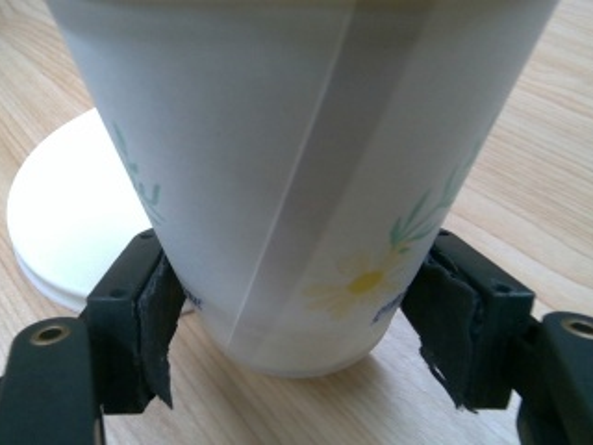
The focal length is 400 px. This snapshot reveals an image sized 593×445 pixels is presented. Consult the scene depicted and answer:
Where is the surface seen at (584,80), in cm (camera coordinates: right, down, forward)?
(13.9, -6.9, 21.0)

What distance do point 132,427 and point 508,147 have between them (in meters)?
0.174

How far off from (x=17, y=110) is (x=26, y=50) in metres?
0.055

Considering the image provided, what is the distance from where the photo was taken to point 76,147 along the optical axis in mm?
150

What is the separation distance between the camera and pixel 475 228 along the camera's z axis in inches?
5.92

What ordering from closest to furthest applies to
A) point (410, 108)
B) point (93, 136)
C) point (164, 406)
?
point (410, 108), point (164, 406), point (93, 136)

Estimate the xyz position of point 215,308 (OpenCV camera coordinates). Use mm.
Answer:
(-15, 16, 73)

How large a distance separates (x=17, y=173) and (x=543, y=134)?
8.47 inches

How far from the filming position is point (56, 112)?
0.178 m

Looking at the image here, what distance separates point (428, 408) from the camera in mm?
112

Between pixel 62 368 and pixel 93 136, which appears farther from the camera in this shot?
pixel 93 136

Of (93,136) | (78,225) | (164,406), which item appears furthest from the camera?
(93,136)

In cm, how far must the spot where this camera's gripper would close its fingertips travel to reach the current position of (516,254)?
8.3

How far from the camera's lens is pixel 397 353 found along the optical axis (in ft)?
0.395

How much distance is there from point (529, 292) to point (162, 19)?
0.069 metres

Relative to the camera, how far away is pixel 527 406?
6.9 cm

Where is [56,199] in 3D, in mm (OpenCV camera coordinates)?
(-84, -8, 134)

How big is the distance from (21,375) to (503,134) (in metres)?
0.191

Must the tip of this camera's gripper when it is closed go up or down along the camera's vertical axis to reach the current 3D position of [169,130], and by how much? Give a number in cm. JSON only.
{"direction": "up", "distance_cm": 1.7}

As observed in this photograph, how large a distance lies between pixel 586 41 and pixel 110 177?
253mm

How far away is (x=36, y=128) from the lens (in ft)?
0.559

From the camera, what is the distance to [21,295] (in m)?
0.122

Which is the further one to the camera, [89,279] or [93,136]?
[93,136]

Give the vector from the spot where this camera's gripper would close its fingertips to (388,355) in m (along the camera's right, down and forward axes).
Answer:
(0.029, 0.032, 0.007)

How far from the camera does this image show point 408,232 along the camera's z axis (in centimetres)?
5.8

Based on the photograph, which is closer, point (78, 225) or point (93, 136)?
point (78, 225)

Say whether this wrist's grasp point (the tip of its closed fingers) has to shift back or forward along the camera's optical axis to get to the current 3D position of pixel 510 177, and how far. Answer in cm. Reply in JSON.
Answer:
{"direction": "forward", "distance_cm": 5.4}
